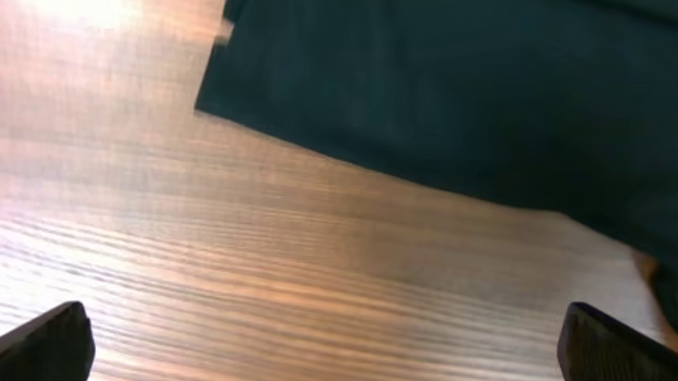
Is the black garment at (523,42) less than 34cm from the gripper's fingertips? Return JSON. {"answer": true}
